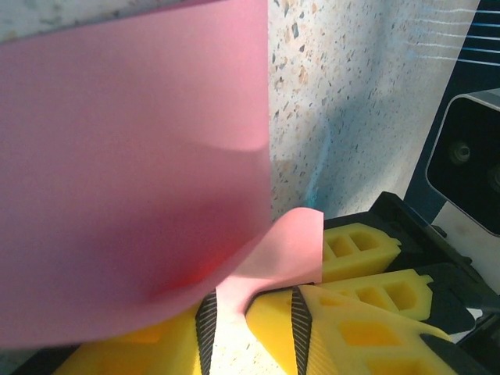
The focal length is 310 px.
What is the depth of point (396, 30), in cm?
17.0
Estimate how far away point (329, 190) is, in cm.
17.4
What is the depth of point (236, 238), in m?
0.09
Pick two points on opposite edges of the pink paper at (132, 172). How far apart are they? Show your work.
True size ≈ 6.2 cm
Edge pixels: (130, 19), (136, 328)
Size in pixels = √((136 − 130)² + (328 − 19)²) = 309 px
